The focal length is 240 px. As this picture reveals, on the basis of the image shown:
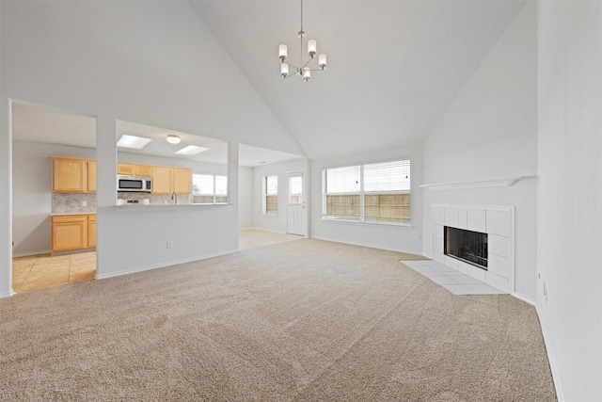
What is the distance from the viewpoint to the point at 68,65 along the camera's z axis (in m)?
3.27

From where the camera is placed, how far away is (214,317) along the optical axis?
7.95 feet

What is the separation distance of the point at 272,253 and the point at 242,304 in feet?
8.14

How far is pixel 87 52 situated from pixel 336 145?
4912 mm

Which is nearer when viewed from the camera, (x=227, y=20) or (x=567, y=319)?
(x=567, y=319)

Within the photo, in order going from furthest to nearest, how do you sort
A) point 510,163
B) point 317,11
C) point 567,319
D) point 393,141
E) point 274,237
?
point 274,237 > point 393,141 > point 317,11 > point 510,163 > point 567,319

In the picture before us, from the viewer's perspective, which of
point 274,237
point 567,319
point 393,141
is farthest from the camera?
point 274,237

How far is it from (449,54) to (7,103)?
5.80m

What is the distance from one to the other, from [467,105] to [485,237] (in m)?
2.08

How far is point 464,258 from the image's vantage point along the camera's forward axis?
3.97 m

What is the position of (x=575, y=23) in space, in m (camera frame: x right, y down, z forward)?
(1.41, -0.91, 1.23)

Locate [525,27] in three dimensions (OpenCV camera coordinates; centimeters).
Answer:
(265, -205, 284)

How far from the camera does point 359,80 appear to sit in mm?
4305

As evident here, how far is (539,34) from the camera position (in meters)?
2.56

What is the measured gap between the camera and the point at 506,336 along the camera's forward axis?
2104 millimetres

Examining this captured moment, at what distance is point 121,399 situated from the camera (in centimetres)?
143

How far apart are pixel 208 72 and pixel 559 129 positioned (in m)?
5.11

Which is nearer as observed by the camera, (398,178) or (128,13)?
(128,13)

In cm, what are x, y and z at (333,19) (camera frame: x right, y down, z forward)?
(49, -272, 359)

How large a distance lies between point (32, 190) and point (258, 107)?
17.0 feet

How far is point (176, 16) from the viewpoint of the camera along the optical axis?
423cm

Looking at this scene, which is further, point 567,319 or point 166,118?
point 166,118

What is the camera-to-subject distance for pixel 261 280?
3.55 meters
